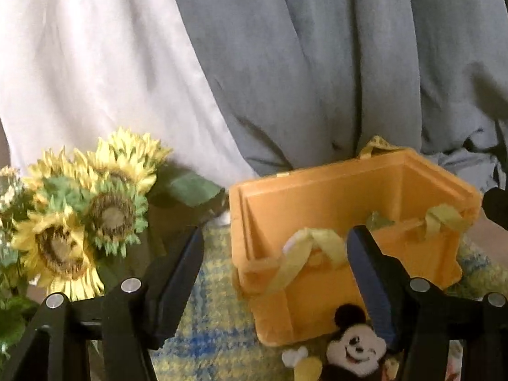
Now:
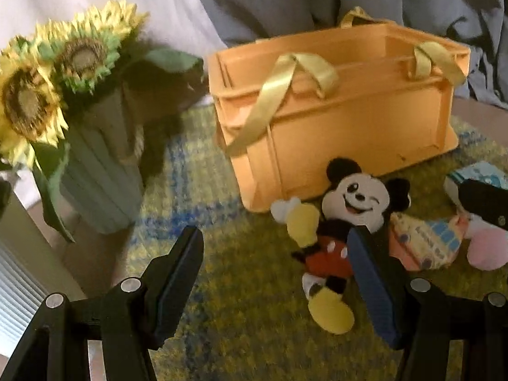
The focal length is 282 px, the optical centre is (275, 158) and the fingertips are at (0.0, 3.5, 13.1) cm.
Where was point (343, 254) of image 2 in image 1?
out of view
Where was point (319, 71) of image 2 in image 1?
[332, 249]
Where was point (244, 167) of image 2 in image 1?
[260, 309]
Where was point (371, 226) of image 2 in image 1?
[366, 370]
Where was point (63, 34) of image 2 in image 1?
[89, 184]
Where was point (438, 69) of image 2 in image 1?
[447, 226]
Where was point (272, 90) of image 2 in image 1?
[289, 269]
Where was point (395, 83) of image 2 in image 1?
[405, 244]
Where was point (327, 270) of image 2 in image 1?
out of view
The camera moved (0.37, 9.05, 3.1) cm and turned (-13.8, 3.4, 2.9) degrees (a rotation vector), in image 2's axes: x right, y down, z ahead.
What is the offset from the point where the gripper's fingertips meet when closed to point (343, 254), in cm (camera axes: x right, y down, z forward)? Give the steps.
Match in image 1: out of view, so can't triangulate
Estimated depth ≈ 20.0 cm
Right of the camera ≈ 5.1 cm
Down from the camera ≈ 7.3 cm
Offset = (right, down, depth) - fingertips = (5.1, 7.3, 20.0) - (0.0, 3.5, 13.1) = (5.1, 3.8, 6.9) cm
Is that point where the fingertips would close? no
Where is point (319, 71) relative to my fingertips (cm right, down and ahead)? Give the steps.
Match in image 1: (332, 249)
Lens distortion: too large to triangulate
Estimated depth ≈ 21.8 cm
Right of the camera ≈ 3.5 cm
Down from the camera ≈ -7.0 cm
Offset = (right, down, depth) - fingertips = (3.5, -7.0, 21.8) - (0.0, 3.5, 13.1) = (3.5, -10.5, 8.7) cm
Is that point where the fingertips would close? no
